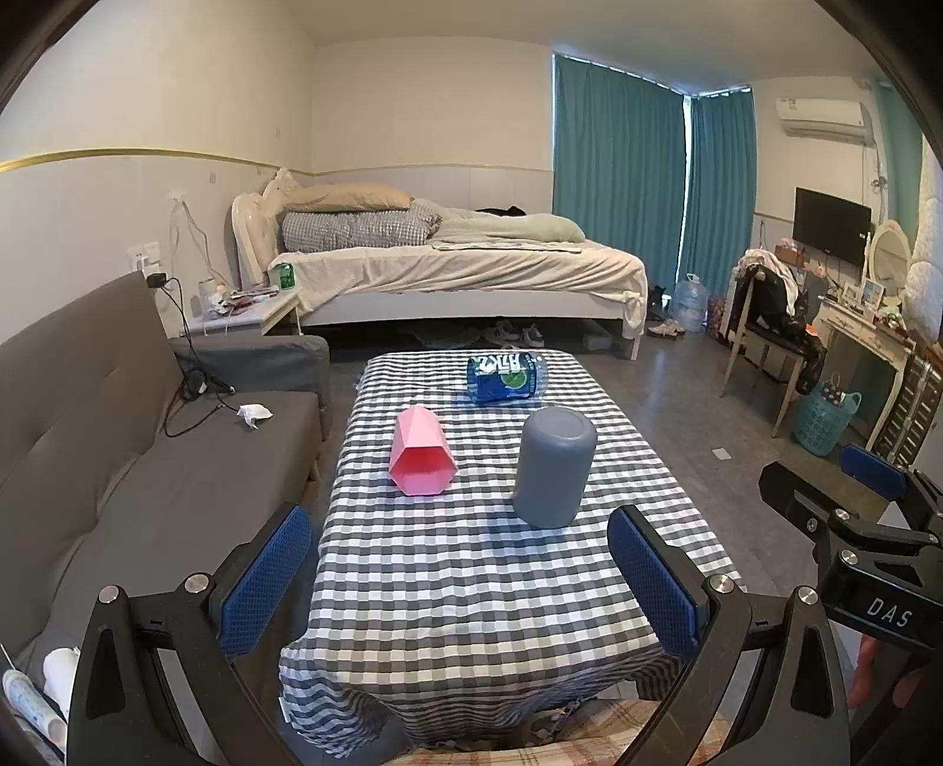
[request] How wide is the pink cup located at x=422, y=452 from the gripper's point of view?
[reply] Somewhere near 2.4 inches.
[request] Which is the more distant of the grey cup located at x=553, y=467 and the pink cup located at x=422, y=452?
[reply] The pink cup is further away.
